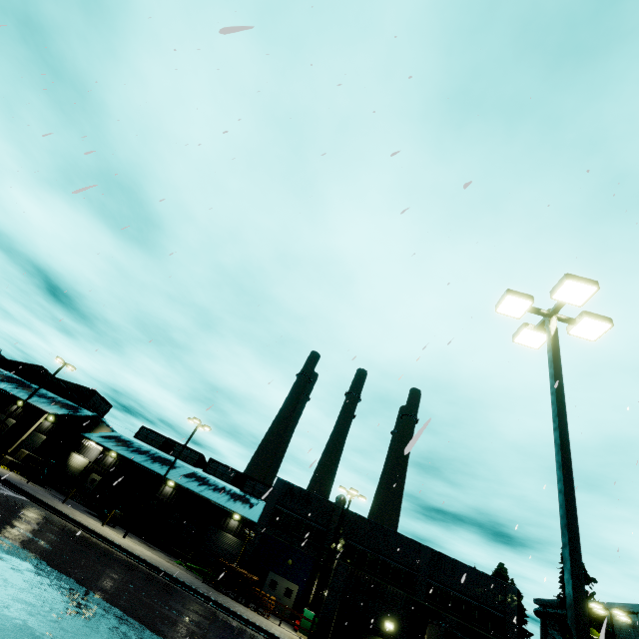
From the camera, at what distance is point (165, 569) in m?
20.8

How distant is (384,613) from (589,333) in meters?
25.2

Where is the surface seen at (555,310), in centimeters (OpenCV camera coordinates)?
(585, -23, 791)

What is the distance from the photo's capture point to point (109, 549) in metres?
19.5

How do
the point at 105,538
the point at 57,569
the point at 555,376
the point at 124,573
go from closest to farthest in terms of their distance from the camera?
the point at 555,376 → the point at 57,569 → the point at 124,573 → the point at 105,538

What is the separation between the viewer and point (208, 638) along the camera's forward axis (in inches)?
497

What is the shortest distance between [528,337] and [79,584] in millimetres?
16641

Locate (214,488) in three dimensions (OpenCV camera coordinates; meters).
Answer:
(-12.59, 20.23, 38.19)

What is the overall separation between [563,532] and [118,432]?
171 ft

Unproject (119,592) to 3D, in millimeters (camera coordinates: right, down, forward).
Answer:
(-7798, 10637, 12445)

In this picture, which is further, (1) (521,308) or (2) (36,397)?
(2) (36,397)

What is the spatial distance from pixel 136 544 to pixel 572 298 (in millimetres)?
32339

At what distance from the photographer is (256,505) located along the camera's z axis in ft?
125

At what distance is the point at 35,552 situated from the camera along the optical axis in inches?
468

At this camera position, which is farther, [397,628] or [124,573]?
[397,628]

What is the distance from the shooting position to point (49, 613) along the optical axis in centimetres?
797

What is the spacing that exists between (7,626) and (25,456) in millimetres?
34862

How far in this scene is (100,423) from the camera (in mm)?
41062

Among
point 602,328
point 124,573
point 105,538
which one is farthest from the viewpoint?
point 105,538

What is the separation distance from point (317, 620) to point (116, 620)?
71.2ft

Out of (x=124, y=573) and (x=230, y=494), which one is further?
(x=230, y=494)

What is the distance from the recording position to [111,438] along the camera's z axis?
4097 centimetres

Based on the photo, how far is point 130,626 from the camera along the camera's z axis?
9789 mm
